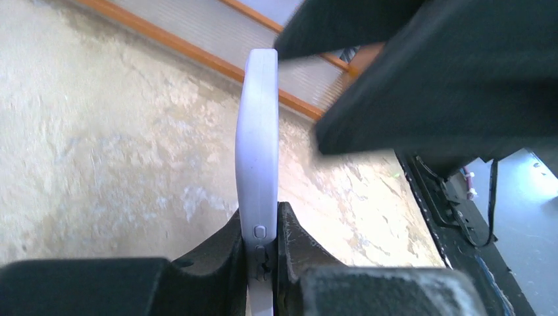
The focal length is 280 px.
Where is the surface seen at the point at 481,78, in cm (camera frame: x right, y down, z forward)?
(4.8, -2.0, 6.8)

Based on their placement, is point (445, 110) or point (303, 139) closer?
point (445, 110)

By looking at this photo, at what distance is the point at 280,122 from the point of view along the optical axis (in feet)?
1.10

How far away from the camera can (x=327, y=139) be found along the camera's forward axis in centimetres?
7.5

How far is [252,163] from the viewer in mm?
77

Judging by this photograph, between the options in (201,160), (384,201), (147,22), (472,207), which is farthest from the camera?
(472,207)

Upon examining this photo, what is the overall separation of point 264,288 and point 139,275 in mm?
82

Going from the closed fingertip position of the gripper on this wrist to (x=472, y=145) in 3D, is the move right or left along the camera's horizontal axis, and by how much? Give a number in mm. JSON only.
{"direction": "right", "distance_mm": 60}

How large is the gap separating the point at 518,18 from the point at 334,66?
0.44 m

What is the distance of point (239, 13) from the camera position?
43.0 centimetres

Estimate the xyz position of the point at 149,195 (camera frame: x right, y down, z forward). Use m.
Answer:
(-0.099, 0.026, 0.208)

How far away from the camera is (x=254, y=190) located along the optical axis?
0.265 feet

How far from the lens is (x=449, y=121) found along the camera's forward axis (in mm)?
75

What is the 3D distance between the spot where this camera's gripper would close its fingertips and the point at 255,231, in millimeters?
57

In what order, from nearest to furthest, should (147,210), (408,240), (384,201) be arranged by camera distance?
(147,210), (408,240), (384,201)

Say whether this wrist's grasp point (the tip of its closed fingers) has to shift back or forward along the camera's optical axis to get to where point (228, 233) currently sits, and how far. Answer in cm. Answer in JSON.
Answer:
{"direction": "back", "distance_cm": 4.8}

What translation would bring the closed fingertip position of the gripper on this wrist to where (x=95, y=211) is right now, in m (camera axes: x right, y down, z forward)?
(-0.116, 0.009, 0.036)

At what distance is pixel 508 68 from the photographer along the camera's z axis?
0.220 feet

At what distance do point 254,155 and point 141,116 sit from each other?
21.0 cm

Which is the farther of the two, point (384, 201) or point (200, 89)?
point (384, 201)

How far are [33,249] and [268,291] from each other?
14.5cm

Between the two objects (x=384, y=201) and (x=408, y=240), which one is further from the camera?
(x=384, y=201)

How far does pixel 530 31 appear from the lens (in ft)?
0.21

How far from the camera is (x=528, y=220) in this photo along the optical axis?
1.565 feet

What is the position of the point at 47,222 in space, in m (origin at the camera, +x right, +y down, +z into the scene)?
(-0.142, 0.037, 0.168)

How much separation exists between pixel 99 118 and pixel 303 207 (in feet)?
0.63

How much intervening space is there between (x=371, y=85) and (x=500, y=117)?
0.04 meters
